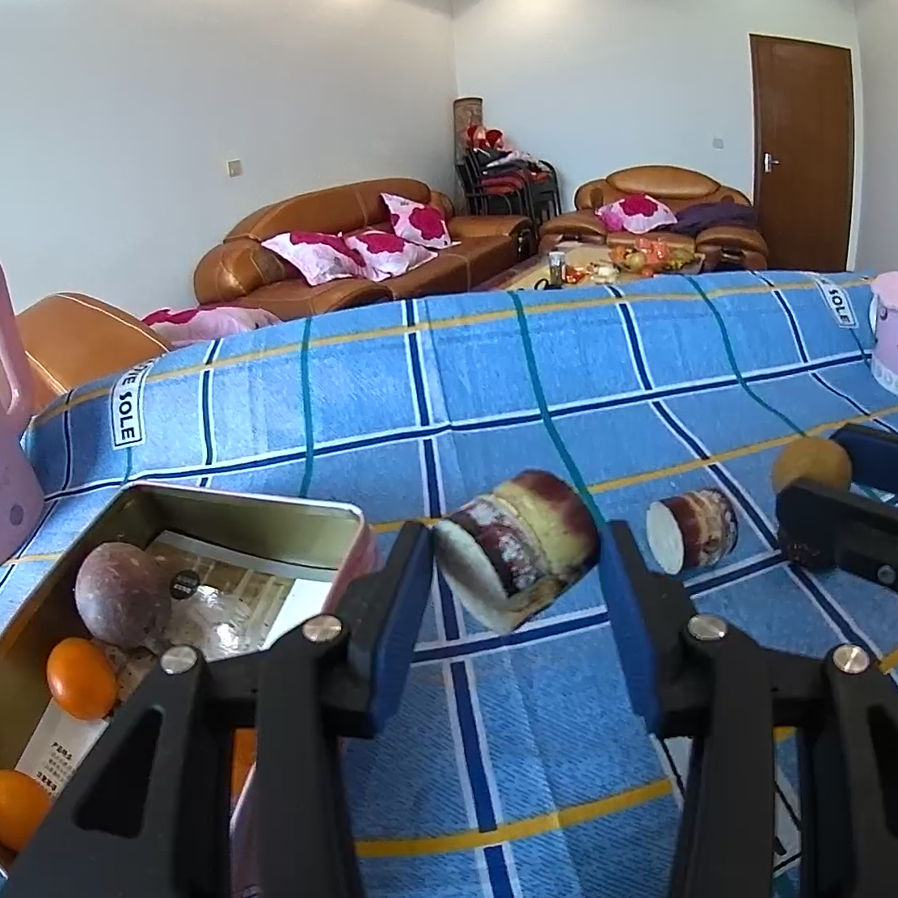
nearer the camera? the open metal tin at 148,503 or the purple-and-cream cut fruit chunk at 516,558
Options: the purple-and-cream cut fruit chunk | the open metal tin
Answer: the purple-and-cream cut fruit chunk
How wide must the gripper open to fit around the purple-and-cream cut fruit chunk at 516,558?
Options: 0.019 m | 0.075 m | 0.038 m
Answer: 0.038 m
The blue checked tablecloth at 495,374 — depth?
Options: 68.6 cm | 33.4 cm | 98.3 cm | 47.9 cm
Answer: 33.4 cm
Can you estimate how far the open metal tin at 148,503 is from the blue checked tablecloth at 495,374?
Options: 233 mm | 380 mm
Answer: 233 mm
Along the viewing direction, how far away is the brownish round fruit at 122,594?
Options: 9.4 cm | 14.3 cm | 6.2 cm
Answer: 14.3 cm
